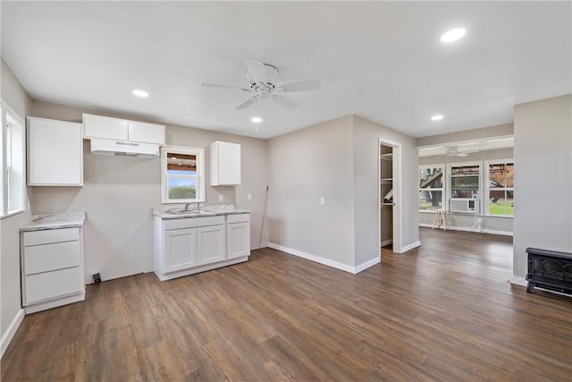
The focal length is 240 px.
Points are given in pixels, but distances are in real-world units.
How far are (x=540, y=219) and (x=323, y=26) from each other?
3724mm

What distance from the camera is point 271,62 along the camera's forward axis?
2172 mm

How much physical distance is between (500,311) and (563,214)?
1574 millimetres

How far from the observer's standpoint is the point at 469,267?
3992 mm

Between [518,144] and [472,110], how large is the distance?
764 mm

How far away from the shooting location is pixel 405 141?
5086mm

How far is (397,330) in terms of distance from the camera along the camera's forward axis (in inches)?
88.4

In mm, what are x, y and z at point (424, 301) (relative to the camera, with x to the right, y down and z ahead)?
(1643, 1319, 2811)

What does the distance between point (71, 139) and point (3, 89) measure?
3.53 ft

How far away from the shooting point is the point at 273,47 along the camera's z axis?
1.96 m

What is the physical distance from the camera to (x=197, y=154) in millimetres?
4500

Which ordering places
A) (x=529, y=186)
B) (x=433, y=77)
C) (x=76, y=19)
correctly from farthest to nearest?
(x=529, y=186) → (x=433, y=77) → (x=76, y=19)

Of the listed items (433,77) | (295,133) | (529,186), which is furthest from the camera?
(295,133)

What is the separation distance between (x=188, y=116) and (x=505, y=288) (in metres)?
5.17

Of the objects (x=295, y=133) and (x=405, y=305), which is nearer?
(x=405, y=305)

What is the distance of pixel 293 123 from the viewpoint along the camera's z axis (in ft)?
13.8

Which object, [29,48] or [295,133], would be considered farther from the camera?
[295,133]

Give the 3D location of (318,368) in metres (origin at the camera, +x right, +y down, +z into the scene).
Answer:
(0.25, 1.34, 1.79)

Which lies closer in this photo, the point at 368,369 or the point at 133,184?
the point at 368,369

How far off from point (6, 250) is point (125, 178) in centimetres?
172

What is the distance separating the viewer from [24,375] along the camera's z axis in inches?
68.0

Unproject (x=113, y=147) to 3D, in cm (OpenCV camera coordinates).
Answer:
(-244, -62, 334)

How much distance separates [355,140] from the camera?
12.4 feet
